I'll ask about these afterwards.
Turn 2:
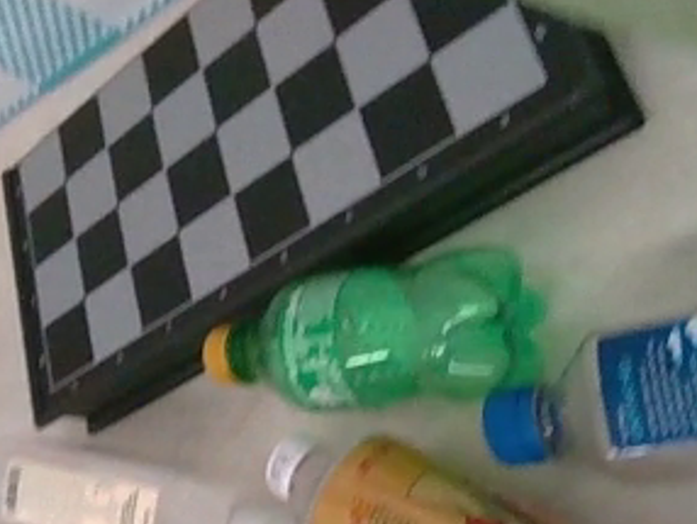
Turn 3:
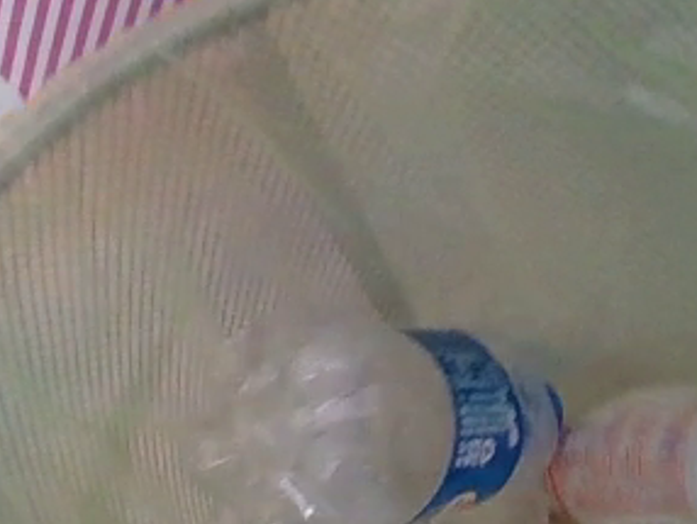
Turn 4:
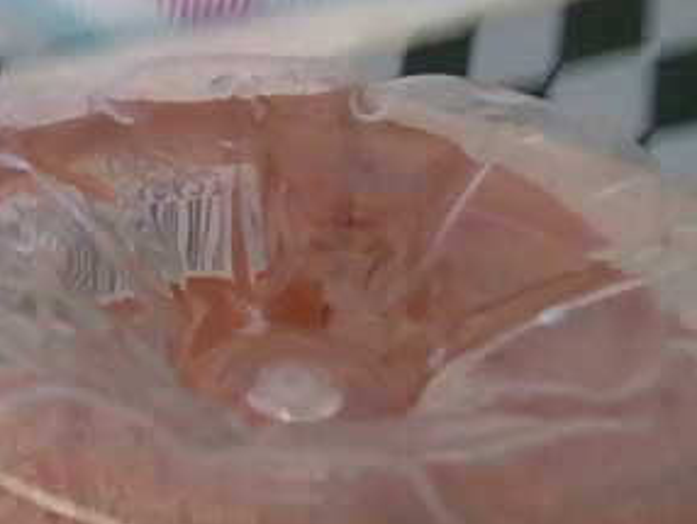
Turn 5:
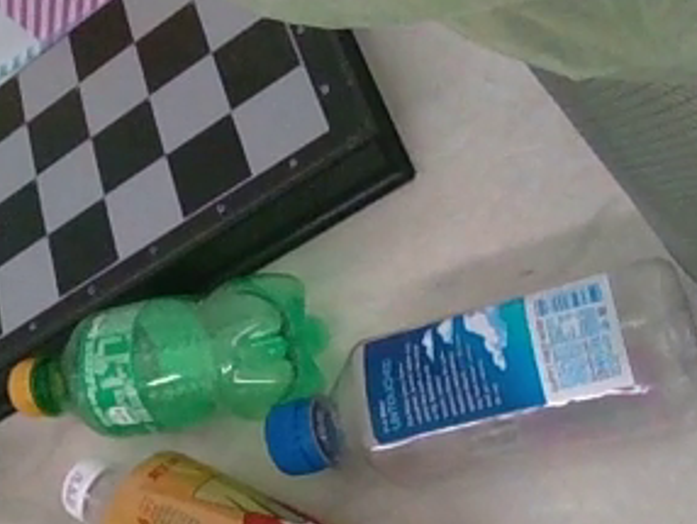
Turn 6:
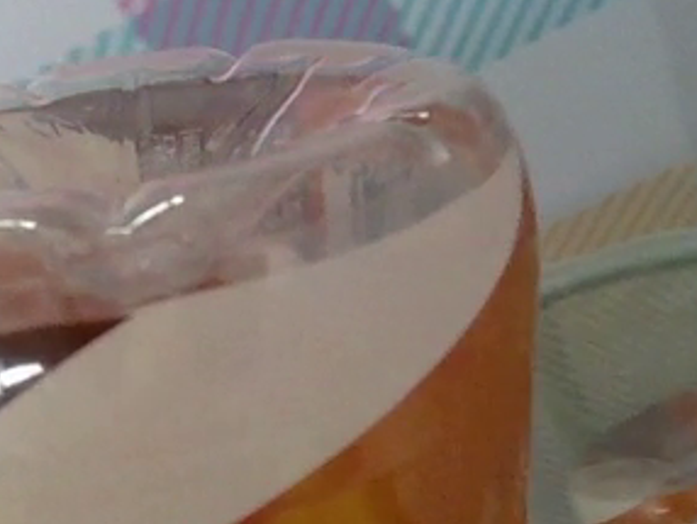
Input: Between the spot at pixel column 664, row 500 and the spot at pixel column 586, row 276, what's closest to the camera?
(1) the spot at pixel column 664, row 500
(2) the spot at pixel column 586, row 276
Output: (1)
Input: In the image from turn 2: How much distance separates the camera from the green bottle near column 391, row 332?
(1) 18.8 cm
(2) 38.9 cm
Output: (2)
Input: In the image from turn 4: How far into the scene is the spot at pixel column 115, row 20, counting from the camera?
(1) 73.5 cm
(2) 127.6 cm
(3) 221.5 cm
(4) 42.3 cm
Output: (1)
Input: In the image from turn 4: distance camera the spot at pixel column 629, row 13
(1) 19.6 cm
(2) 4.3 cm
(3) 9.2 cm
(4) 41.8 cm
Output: (4)
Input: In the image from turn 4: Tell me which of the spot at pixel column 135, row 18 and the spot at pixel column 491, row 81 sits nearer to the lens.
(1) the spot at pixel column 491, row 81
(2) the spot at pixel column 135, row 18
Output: (1)
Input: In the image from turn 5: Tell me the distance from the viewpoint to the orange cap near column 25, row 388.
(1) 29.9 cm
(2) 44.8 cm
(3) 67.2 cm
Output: (2)
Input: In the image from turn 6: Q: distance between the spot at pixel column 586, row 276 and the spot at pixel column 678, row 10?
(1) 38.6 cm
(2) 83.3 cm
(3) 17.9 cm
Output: (3)
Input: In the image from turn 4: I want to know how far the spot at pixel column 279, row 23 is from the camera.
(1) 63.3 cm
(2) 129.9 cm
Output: (1)
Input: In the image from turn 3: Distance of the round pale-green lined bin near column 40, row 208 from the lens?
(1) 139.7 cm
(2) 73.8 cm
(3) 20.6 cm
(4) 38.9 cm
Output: (3)
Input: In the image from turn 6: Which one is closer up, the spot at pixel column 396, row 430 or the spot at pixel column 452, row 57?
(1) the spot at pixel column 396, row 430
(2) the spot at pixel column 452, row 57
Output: (1)
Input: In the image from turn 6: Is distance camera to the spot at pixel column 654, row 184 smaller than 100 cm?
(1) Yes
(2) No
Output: (1)
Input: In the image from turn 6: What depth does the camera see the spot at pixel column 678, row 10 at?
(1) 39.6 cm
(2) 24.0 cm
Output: (1)
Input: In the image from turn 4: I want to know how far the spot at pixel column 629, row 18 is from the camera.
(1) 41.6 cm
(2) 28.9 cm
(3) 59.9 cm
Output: (1)
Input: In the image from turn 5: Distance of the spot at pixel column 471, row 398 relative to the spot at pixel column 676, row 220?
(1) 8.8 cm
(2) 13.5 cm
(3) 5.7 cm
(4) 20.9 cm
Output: (1)
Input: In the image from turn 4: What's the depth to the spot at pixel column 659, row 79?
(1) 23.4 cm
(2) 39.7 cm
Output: (2)
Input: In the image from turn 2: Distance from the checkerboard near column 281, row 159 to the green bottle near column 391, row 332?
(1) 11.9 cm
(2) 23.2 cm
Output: (1)
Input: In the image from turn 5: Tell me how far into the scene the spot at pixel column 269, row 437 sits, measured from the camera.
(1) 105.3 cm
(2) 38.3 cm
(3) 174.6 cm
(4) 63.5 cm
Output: (2)
